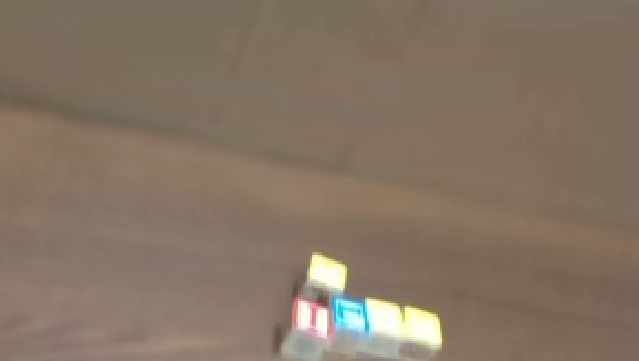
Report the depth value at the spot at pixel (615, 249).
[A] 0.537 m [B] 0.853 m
B
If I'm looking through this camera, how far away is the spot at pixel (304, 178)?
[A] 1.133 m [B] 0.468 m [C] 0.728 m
C
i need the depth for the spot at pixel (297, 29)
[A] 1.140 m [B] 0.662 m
B
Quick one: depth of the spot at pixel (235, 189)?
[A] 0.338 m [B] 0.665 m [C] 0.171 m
B
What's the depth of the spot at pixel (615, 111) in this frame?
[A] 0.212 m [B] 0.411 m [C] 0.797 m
C
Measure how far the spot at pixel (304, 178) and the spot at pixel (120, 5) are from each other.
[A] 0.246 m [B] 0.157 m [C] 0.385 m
A
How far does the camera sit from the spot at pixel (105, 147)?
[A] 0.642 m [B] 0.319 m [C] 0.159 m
A
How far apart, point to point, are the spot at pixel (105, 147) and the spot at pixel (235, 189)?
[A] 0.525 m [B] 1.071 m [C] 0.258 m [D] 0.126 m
D
